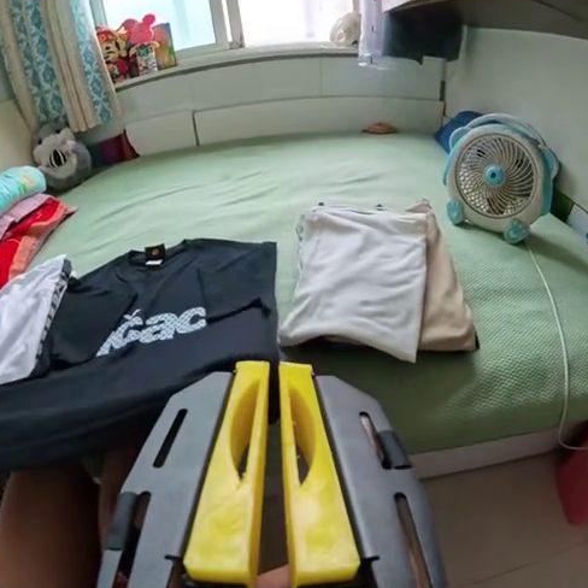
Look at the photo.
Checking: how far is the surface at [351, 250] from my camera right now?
~0.684 metres
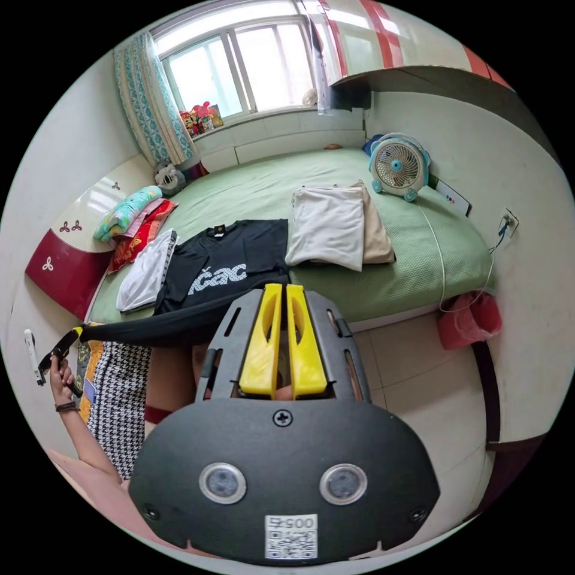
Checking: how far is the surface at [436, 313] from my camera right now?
~0.948 metres
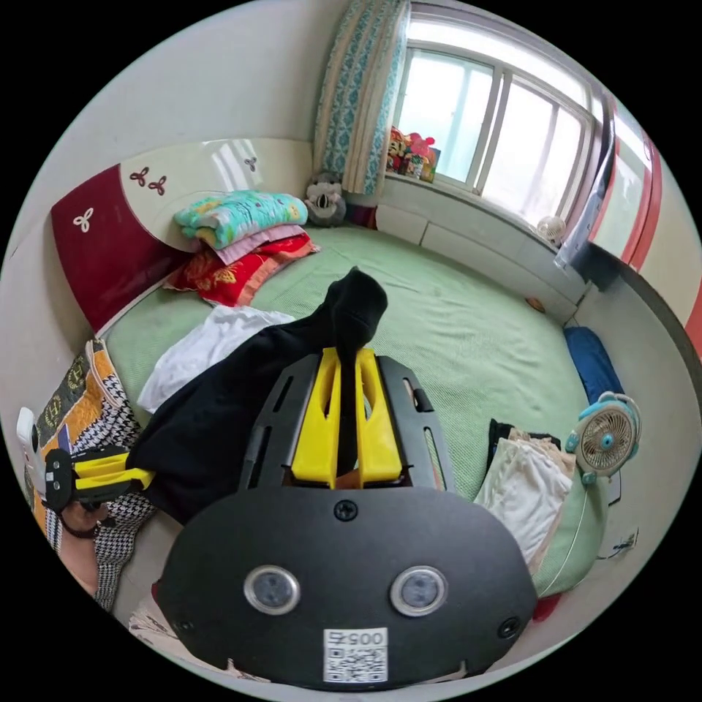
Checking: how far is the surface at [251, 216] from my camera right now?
~0.709 metres
